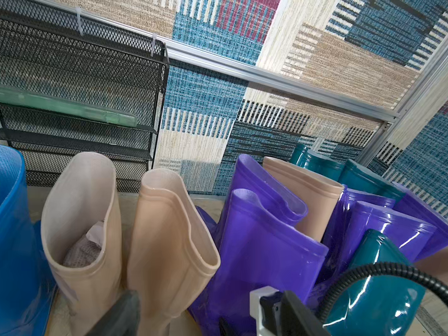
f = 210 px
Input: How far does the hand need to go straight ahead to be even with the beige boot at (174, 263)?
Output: ~0.114 meters
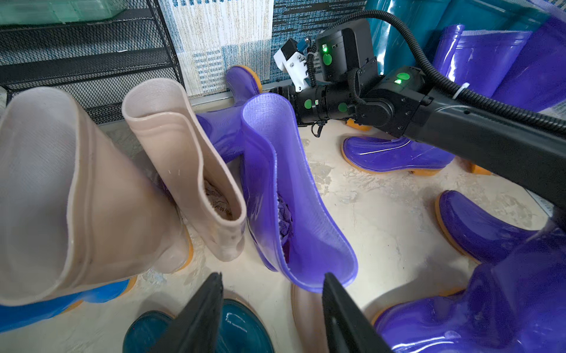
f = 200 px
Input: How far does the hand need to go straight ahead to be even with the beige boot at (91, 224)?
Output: ~0.046 meters
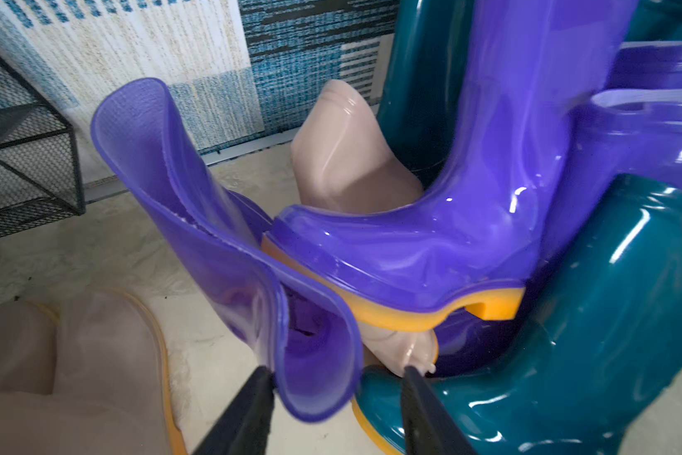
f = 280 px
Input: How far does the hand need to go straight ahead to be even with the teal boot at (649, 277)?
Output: ~0.098 meters
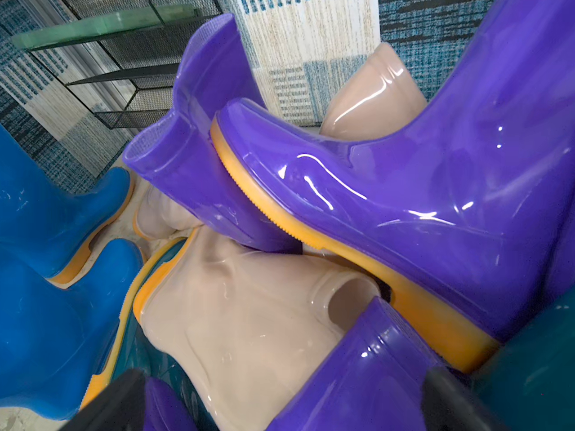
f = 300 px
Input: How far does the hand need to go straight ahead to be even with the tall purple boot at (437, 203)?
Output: ~0.092 meters
